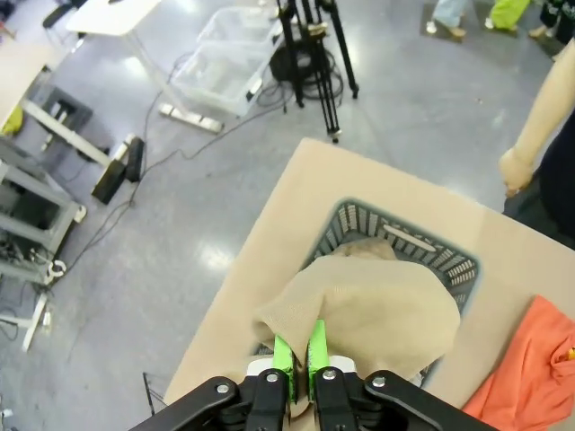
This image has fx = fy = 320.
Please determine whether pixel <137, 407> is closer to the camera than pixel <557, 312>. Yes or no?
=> No
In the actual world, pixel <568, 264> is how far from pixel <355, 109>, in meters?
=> 1.35
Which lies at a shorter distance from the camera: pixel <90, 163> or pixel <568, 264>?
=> pixel <568, 264>
